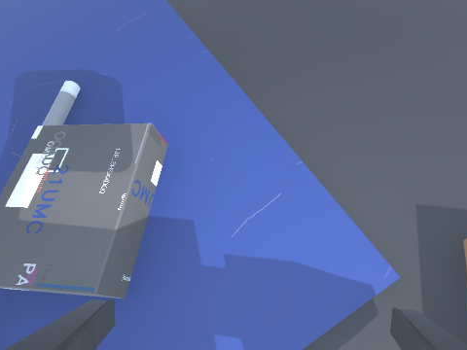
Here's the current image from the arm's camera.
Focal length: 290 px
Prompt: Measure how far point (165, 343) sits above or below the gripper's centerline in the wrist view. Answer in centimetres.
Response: 2.2 cm down

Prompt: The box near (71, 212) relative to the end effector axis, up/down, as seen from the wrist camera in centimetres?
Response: 2.9 cm up

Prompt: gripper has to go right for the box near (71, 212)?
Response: no

